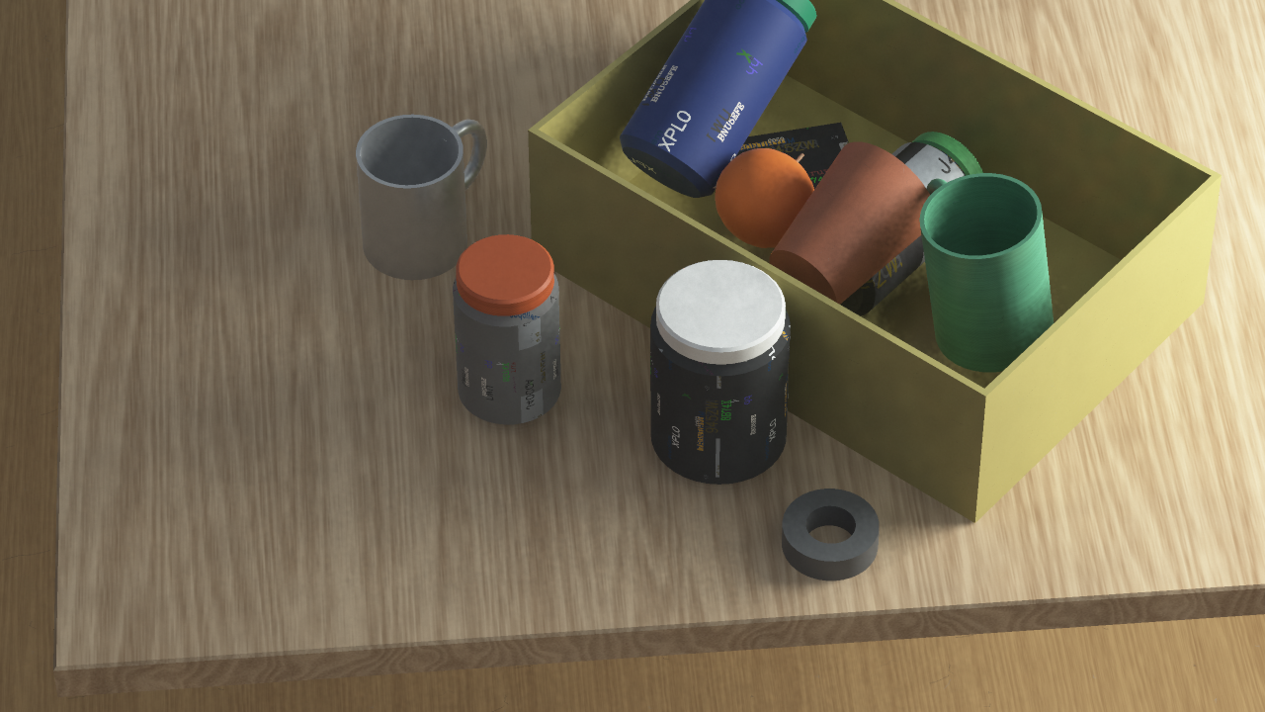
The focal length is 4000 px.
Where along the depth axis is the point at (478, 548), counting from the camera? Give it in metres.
2.57 m
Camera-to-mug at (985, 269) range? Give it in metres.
2.54 m
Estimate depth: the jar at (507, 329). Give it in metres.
2.58 m
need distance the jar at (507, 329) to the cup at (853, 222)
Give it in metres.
0.24 m
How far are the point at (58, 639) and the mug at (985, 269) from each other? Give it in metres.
0.63 m
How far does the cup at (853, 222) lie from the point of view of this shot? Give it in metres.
2.59 m
